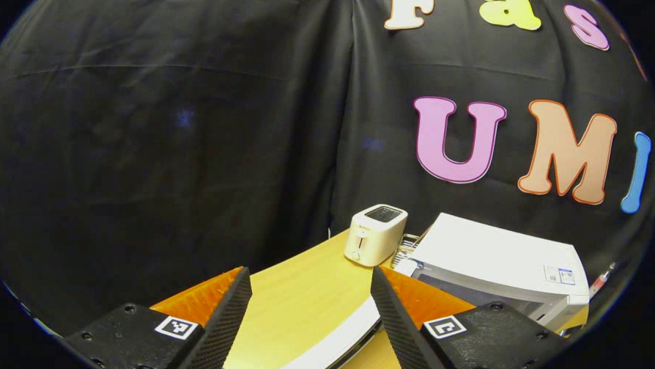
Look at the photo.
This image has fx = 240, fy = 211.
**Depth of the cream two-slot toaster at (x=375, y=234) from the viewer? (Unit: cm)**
Depth: 60 cm.

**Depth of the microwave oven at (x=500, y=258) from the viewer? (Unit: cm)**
Its depth is about 30 cm.

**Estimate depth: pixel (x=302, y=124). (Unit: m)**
It's roughly 0.78 m from the lens.

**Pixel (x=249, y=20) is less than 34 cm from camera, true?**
no

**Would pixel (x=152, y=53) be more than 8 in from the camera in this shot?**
yes

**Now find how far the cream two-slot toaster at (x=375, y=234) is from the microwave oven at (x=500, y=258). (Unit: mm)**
It comes to 340 mm.

